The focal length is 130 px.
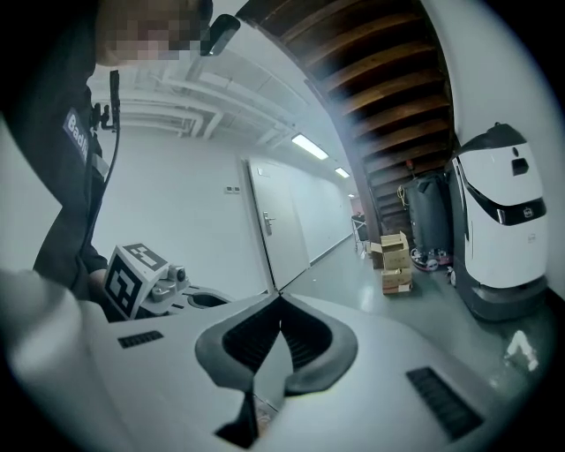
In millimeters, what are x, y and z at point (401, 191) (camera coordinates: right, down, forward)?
(1542, -450, 1371)

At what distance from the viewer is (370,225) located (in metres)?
1.61

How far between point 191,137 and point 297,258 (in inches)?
93.37

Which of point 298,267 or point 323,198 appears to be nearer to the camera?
point 298,267

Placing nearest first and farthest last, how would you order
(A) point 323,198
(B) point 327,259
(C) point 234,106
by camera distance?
(C) point 234,106 → (B) point 327,259 → (A) point 323,198

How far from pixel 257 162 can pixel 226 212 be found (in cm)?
98.2

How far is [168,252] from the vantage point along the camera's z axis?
101.0 centimetres

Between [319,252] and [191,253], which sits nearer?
[191,253]

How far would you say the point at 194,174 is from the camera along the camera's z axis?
4.276ft

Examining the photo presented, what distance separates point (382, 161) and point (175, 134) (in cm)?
260.2

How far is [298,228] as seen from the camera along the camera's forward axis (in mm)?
2428

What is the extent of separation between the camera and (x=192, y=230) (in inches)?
47.43

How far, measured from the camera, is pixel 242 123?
169.5 cm

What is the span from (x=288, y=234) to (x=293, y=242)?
0.600 feet

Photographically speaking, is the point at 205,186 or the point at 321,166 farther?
the point at 321,166

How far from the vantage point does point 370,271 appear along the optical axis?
63.64 inches

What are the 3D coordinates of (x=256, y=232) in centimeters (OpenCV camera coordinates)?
(-35.2, 9.4, 177.1)

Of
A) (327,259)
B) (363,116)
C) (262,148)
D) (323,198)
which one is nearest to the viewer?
(363,116)

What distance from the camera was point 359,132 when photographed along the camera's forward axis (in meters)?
1.16

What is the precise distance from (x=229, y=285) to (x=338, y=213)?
3869mm

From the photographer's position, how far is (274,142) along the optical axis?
2.13 metres

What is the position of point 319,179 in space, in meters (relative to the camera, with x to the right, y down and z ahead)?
(1.021, -1.290, 3.560)

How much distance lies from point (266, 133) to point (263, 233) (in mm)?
1561
